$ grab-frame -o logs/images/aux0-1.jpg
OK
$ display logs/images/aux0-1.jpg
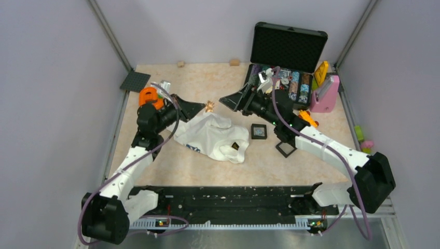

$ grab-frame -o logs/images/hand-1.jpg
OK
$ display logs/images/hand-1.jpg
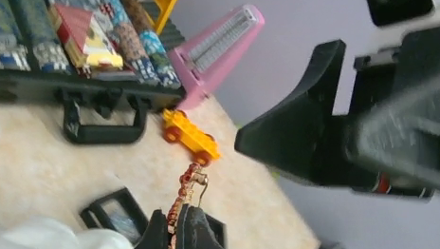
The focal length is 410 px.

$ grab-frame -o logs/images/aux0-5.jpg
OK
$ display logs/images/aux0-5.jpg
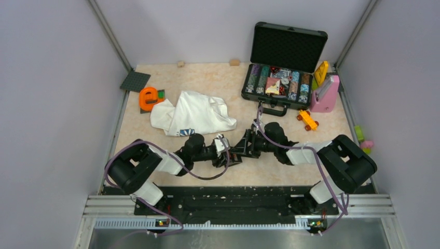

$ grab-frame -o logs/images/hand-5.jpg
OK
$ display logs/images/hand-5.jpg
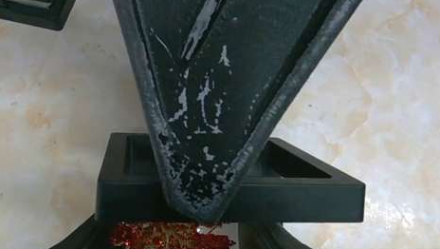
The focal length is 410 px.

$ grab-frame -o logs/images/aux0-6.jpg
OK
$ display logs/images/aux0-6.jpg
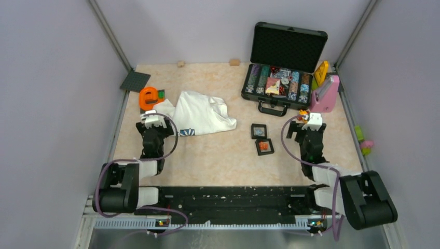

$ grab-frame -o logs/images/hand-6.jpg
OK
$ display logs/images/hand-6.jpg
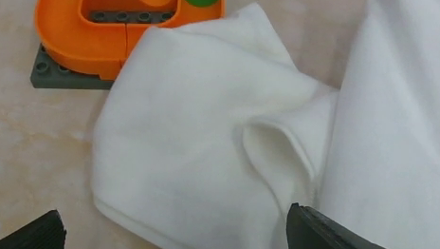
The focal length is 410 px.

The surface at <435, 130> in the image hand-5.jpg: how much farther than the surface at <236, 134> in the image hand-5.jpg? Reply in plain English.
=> Around 11.7 centimetres deeper.
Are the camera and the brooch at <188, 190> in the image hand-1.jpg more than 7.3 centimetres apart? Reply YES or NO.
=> YES.
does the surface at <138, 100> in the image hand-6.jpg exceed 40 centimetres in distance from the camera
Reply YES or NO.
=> NO.
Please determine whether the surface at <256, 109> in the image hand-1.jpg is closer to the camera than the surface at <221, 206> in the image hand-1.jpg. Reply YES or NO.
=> NO.
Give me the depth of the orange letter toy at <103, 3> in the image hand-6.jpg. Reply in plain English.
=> Roughly 29.0 centimetres.
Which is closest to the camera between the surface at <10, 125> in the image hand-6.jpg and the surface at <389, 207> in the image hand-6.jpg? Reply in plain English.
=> That would be the surface at <389, 207> in the image hand-6.jpg.
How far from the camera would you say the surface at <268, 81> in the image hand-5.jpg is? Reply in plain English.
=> The surface at <268, 81> in the image hand-5.jpg sits about 8.8 centimetres away.
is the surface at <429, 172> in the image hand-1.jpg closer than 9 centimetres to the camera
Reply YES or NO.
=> NO.
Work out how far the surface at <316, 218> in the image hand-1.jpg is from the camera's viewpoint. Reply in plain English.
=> Estimated at 90.0 centimetres.
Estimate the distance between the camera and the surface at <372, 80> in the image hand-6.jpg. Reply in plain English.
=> It's roughly 21.4 centimetres from the lens.
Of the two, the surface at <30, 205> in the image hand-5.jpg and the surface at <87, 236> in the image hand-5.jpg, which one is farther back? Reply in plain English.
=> The surface at <30, 205> in the image hand-5.jpg, by depth.
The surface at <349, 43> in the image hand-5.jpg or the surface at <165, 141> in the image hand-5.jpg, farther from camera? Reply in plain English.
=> Farther: the surface at <349, 43> in the image hand-5.jpg
